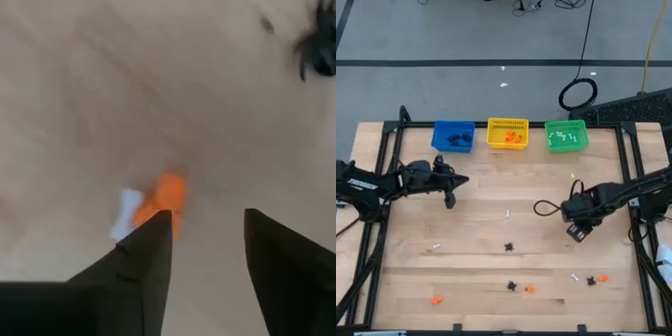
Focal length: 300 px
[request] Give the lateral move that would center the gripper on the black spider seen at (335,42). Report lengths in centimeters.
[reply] For the fingers to line up with the black spider seen at (335,42), the hand should shift 4.8cm to the right.
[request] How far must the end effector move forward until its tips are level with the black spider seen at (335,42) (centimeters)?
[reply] The gripper's remaining advance to be level with the black spider seen at (335,42) is 2.5cm.
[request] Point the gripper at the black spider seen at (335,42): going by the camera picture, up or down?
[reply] The gripper, to aim squarely at the black spider seen at (335,42), must move in the image up.
